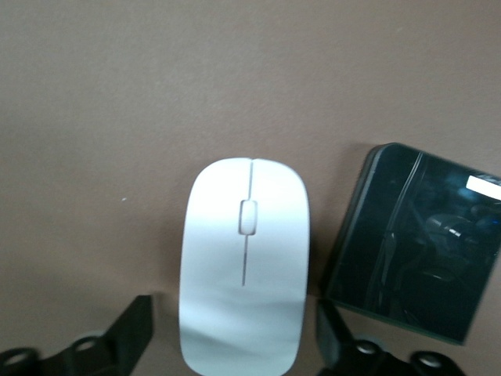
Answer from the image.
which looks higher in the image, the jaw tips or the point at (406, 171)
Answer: The point at (406, 171) is higher in the image.
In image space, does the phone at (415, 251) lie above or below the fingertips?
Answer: In the picture, the phone at (415, 251) is above the fingertips.
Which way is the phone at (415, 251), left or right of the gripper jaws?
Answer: Hmm, right.
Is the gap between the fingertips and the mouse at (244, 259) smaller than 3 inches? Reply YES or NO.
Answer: YES.
